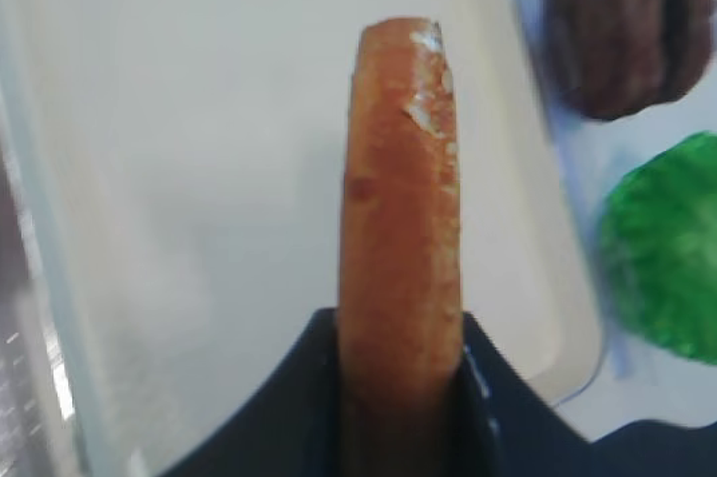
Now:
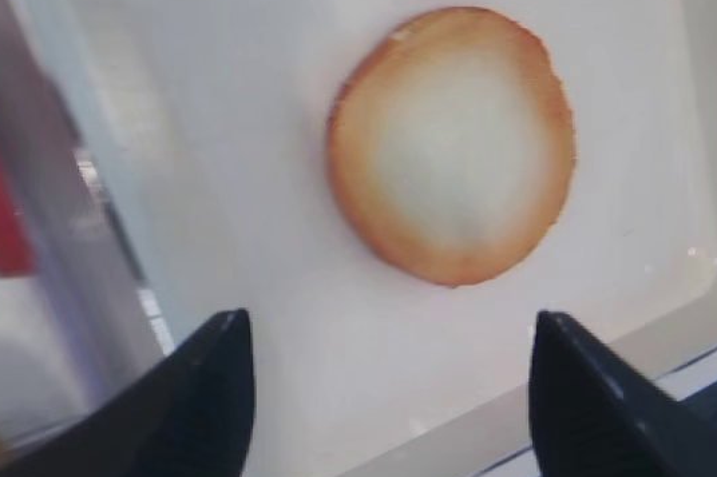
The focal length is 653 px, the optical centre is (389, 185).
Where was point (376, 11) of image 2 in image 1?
[262, 134]
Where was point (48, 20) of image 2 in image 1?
[24, 148]
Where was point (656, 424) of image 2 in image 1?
on the gripper
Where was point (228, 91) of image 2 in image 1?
[150, 192]
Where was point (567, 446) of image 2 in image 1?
on the gripper
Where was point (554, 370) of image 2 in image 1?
on the gripper
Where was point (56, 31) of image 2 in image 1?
[29, 155]
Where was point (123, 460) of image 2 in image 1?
on the gripper
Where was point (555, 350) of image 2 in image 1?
on the gripper
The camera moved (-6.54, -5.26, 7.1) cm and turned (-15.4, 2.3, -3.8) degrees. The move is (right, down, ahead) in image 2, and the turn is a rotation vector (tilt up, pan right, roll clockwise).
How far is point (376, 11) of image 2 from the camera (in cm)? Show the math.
Match in image 1: (262, 134)
Lens distortion: small
Without the rotation = (262, 134) rotated by (15.4, -2.3, 3.8) degrees = (236, -62)
Parallax in x = 236 - 376 = -140 px
Pixels from centre = 236 - 389 = -153 px
Depth = (focal length · move right - pixels from centre · move ahead) / parallax = (653 · (-6.54) - (-153) · 7.1) / (-140) = (-4270.62 - (-1086.3)) / (-140) = -3184.32 / (-140) = 22.7 cm
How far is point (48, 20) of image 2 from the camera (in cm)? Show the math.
Match in image 1: (24, 148)
Lens distortion: small
Without the rotation = (24, 148) rotated by (15.4, -2.3, 3.8) degrees = (-25, -66)
Parallax in y = -66 - 20 = -86 px
Pixels from centre = -66 - 185 = -251 px
Depth = (focal length · move down - pixels from centre · move ahead) / parallax = (653 · (-5.26) - (-251) · 7.1) / (-86) = (-3434.78 - (-1782.1)) / (-86) = -1652.68 / (-86) = 19.2 cm
